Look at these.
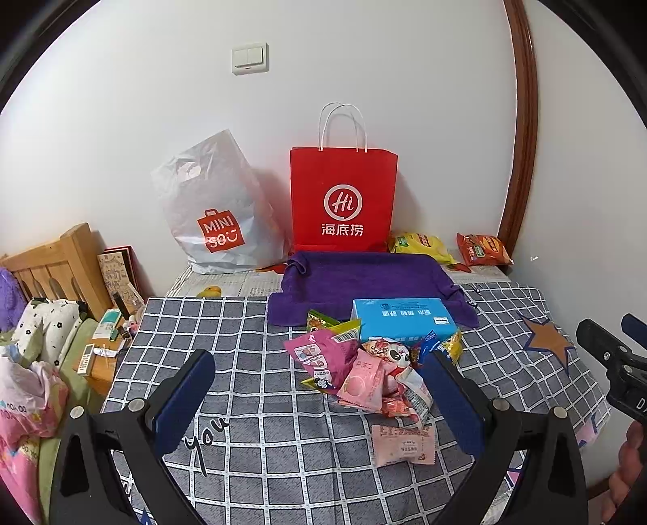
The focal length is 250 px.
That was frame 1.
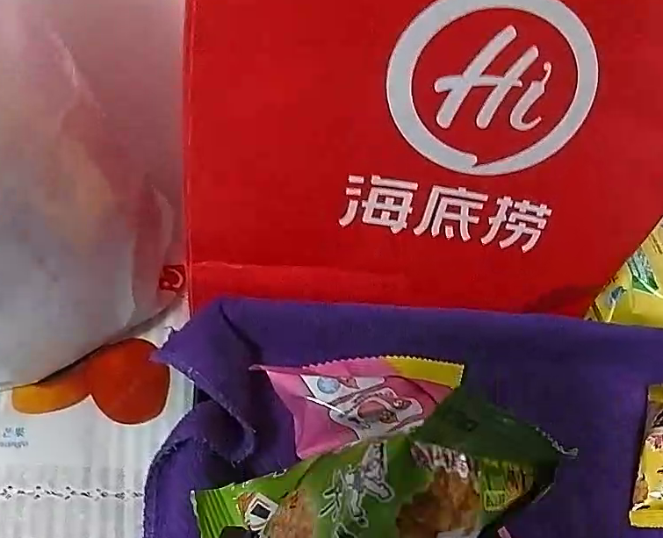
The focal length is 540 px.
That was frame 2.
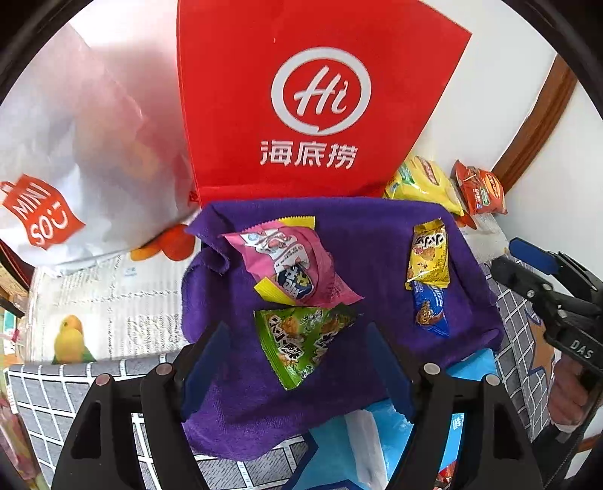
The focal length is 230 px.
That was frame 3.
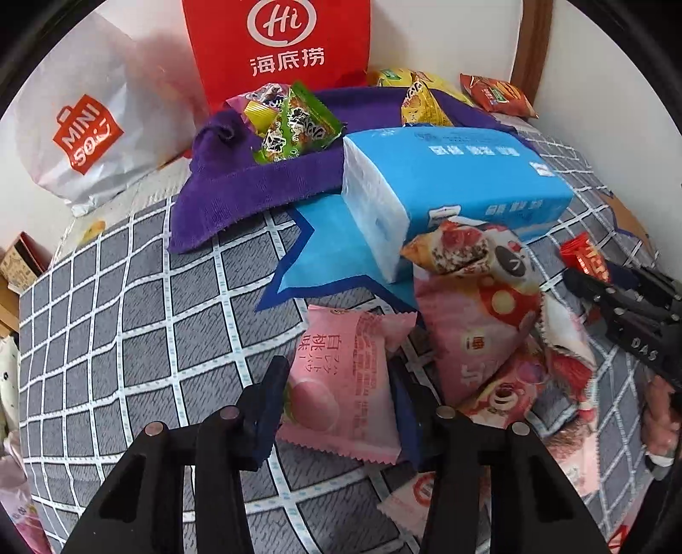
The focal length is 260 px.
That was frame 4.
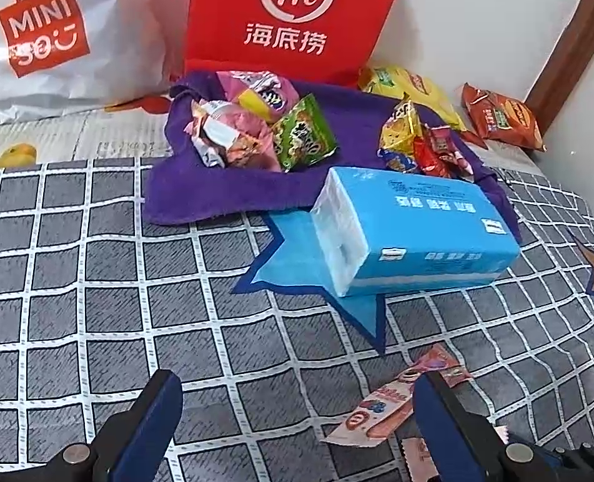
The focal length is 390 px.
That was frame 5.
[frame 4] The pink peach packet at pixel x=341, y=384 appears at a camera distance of 3.8 in.
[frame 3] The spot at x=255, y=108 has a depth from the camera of 6.0 in.
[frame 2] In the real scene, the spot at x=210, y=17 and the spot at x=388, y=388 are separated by 5.5 in, point to point.
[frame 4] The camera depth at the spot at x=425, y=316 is 4.6 in.
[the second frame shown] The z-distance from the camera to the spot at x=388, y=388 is 7.1 in.
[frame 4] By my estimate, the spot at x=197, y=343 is 5.2 in from the camera.
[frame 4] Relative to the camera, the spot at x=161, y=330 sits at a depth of 5.4 in.
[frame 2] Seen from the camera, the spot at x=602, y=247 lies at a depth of 9.8 in.
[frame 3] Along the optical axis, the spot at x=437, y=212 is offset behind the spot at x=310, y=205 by 1.7 in.
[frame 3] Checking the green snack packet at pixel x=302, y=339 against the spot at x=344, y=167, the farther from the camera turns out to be the spot at x=344, y=167.
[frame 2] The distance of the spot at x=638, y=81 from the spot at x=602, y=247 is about 3.7 in.
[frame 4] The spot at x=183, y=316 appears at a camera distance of 5.6 in.
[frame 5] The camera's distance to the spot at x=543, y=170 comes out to 27.7 in.
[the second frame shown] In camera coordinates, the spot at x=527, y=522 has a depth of 8.5 in.
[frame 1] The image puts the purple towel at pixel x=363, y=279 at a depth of 21.1 in.
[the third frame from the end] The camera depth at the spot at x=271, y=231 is 6.9 in.
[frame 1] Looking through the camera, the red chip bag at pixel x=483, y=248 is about 24.5 in away.
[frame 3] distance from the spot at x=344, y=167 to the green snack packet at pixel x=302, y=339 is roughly 6.8 in
